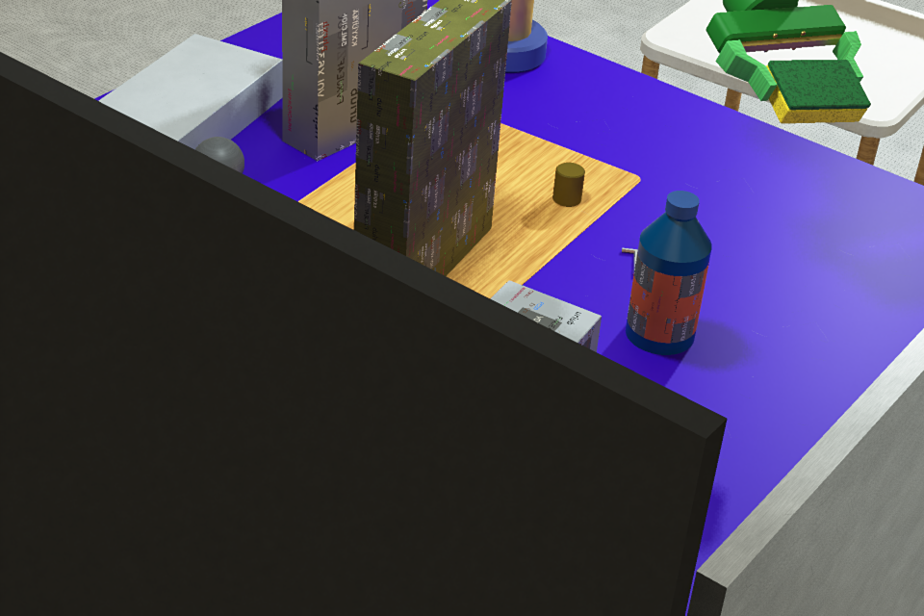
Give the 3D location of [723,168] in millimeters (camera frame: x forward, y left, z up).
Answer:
(1821, -301, 160)

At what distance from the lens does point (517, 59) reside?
1.961m

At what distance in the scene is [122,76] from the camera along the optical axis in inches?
128.78

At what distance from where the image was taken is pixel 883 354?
155.5 cm

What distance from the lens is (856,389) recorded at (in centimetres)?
150.9

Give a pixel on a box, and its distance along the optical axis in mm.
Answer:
[201, 90], 1786 mm

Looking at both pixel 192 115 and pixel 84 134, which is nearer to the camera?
pixel 84 134

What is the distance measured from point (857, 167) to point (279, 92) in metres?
0.683

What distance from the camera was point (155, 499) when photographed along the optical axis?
3.623 feet

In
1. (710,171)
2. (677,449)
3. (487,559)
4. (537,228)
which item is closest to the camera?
(677,449)

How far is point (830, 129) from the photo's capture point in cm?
328.1

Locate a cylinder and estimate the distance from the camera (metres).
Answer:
(568, 184), 1.715 metres

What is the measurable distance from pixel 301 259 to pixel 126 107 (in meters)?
0.929

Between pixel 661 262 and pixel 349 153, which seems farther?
pixel 349 153

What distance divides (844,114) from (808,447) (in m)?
0.327

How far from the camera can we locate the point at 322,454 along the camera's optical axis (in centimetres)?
95.4

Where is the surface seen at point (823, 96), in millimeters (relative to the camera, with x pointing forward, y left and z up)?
(1504, -343, 201)

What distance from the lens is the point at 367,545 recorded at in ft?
3.173

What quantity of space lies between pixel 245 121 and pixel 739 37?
1.964 feet
